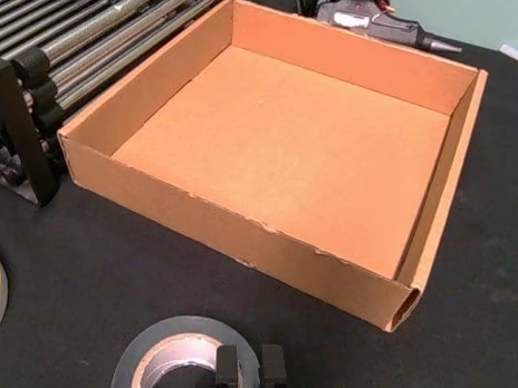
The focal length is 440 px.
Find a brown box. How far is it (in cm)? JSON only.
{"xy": [210, 212], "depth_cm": 21.8}
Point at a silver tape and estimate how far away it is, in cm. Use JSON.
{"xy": [157, 369], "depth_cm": 19.4}
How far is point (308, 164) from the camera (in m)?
0.286
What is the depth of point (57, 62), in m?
0.244
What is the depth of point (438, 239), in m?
0.202
